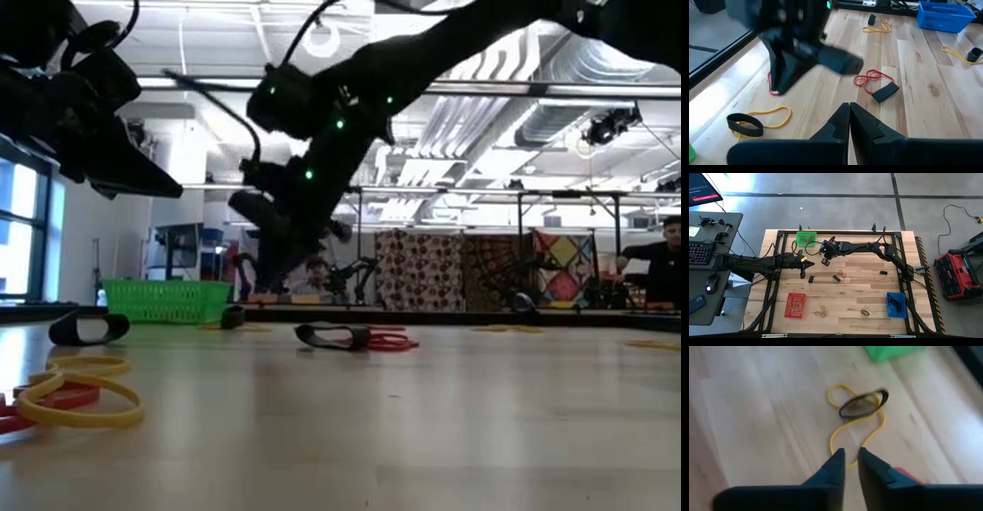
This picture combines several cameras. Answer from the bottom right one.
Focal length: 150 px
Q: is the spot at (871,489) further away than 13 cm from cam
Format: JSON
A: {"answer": false}
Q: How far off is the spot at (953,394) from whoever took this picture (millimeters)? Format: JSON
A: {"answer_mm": 189}
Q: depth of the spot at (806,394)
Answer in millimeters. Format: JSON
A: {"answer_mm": 175}
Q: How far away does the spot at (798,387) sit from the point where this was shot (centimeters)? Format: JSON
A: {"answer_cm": 17.7}
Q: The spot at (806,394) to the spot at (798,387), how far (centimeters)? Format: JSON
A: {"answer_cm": 1.4}
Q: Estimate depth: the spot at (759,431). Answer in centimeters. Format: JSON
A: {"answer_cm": 16.1}
